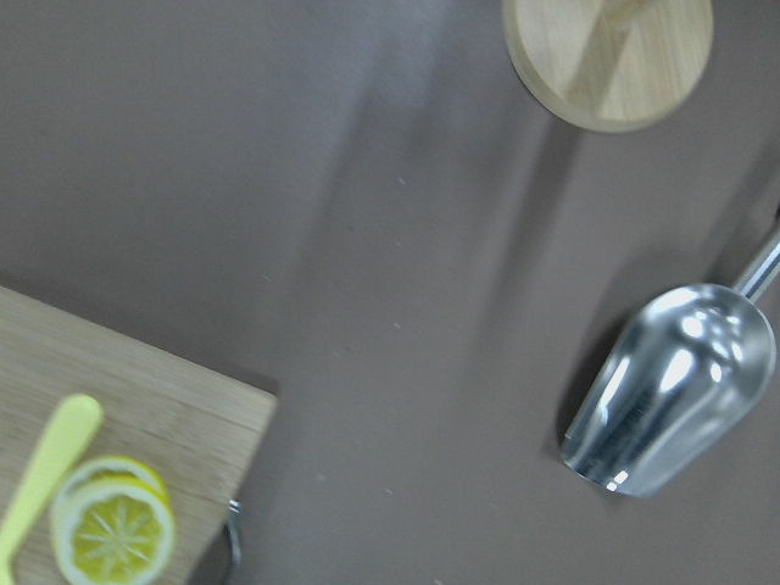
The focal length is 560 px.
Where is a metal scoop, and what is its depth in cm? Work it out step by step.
Pixel: (689, 366)
Endpoints: (641, 312), (739, 418)
Size in the image = sqrt((739 - 641)**2 + (418 - 312)**2) = 144 px
True size ~ 9.4 cm
Distance = focal length * true size / size in the image = 560 * 9.4 / 144 = 36.6 cm
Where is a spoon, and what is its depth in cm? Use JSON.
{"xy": [74, 423], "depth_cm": 29.7}
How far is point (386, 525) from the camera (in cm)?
35.0
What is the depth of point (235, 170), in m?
0.34
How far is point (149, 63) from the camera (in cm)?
33.2
